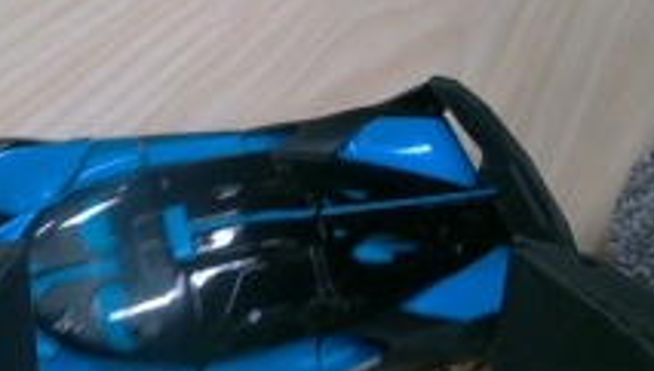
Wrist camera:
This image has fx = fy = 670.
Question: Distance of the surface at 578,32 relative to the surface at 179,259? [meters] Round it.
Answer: 0.20m.

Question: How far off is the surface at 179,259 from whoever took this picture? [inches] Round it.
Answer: 5in.

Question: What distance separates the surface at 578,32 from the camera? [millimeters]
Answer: 268mm.

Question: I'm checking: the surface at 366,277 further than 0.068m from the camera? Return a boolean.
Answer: True

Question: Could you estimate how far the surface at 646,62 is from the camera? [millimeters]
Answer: 271mm.

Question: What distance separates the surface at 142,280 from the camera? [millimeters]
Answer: 124mm.

